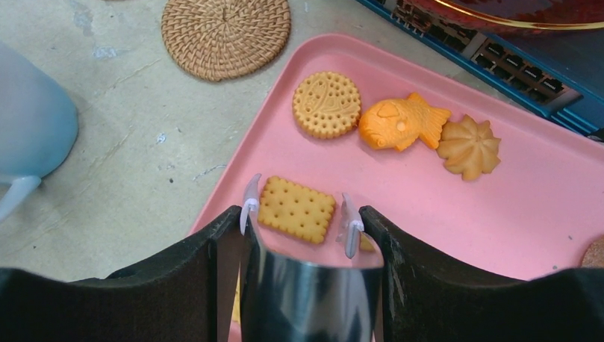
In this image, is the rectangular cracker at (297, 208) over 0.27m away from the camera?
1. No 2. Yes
1.
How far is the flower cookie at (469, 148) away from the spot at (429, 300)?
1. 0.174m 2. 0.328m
1.
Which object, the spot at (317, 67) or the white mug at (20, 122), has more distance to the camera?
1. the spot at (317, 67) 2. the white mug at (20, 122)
1.
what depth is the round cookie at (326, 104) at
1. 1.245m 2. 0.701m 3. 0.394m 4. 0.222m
4.
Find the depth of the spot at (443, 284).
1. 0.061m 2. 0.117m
1.
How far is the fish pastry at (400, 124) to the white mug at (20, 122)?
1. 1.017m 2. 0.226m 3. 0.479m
2.
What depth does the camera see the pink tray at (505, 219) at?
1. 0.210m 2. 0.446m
1.
